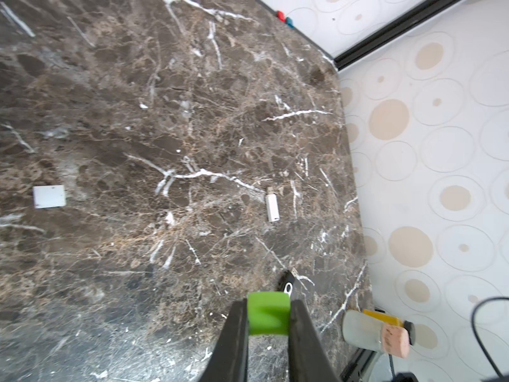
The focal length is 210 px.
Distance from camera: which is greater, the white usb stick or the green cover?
The white usb stick

